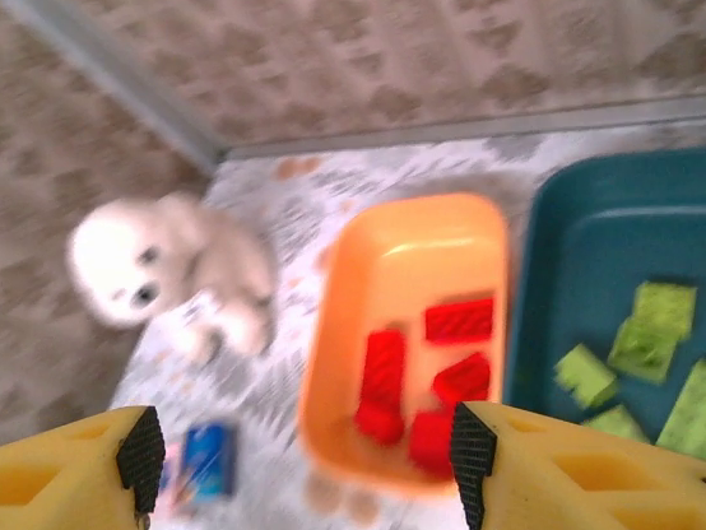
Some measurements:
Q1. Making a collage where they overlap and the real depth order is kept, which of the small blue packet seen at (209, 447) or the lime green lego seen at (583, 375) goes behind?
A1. The small blue packet.

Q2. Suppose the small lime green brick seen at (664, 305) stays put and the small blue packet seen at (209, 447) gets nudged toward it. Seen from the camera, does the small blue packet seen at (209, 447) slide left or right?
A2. Right.

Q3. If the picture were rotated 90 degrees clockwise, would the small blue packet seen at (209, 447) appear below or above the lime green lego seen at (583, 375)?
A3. Above.

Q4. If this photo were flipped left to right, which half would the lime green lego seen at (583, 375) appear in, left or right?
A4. Left.

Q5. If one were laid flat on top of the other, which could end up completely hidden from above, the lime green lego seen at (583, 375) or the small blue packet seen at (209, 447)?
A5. The lime green lego.

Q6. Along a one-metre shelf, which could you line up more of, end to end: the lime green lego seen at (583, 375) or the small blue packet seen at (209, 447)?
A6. The lime green lego.

